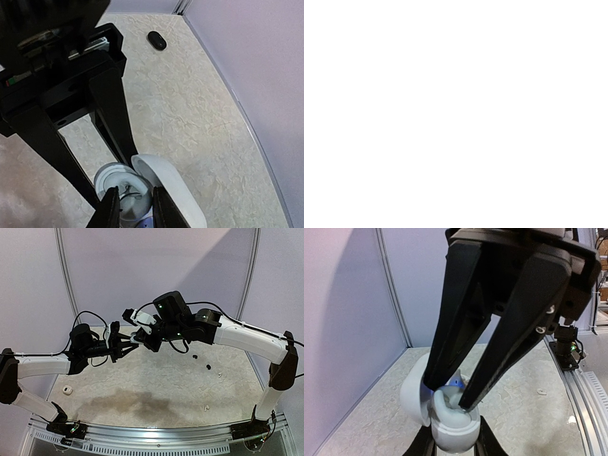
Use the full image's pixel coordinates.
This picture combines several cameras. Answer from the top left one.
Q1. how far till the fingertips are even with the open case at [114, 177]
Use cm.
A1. 0.7 cm

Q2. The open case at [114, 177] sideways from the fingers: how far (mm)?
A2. left 10 mm

